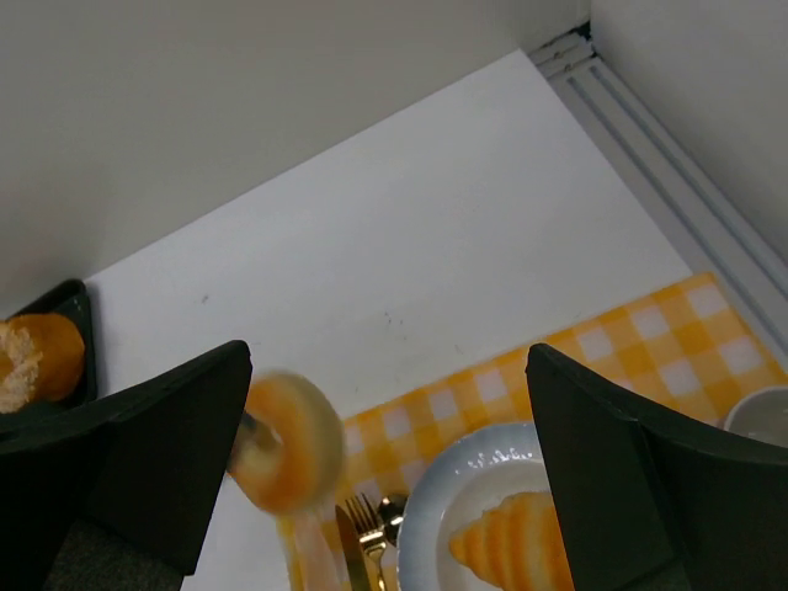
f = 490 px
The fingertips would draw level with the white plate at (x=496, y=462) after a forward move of 0.07 m.
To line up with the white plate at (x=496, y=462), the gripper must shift right.
